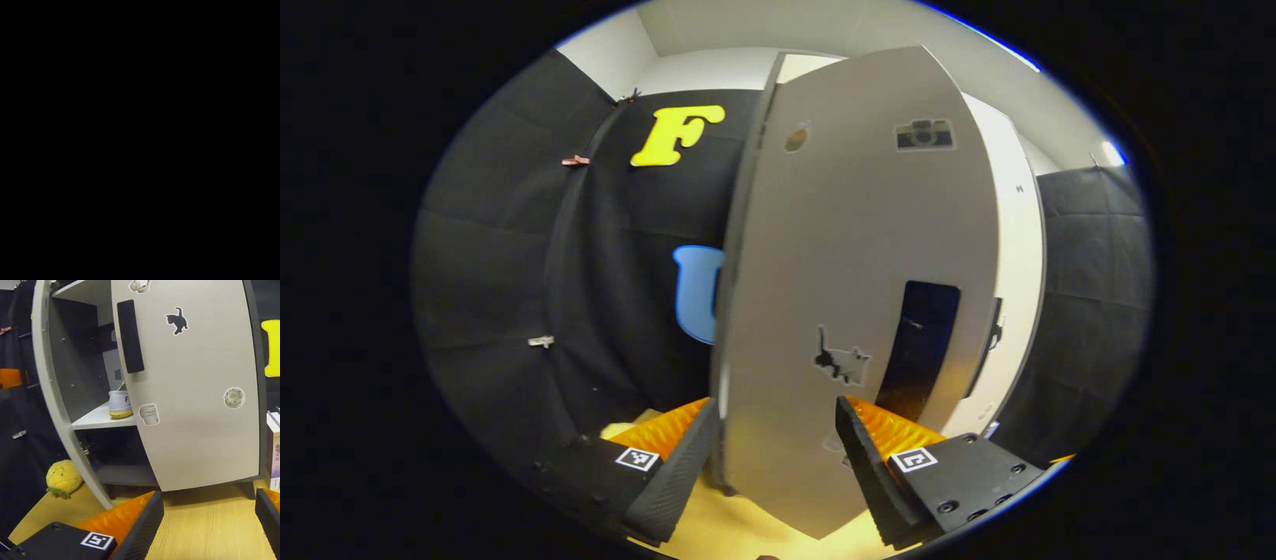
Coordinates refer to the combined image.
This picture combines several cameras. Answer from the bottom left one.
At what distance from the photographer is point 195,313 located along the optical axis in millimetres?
284

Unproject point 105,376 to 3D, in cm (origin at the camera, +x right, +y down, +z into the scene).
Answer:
(-14.3, -18.6, 72.6)

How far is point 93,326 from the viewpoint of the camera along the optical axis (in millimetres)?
641

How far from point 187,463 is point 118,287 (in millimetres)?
452

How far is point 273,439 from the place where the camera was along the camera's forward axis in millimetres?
395

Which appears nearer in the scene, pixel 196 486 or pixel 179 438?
pixel 179 438

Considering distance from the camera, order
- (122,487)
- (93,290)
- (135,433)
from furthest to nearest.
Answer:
(135,433), (122,487), (93,290)

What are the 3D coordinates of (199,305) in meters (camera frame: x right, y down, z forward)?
(0.089, -0.234, 0.277)

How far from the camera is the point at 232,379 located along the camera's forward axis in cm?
32.1

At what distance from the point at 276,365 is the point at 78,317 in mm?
839

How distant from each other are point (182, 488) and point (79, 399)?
0.415 metres

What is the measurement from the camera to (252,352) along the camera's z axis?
29.2 cm

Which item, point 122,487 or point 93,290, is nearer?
point 93,290

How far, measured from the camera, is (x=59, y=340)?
49.1 cm

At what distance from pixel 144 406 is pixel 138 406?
0.045 ft

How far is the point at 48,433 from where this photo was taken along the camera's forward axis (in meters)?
0.895

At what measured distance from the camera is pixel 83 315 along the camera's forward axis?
576mm
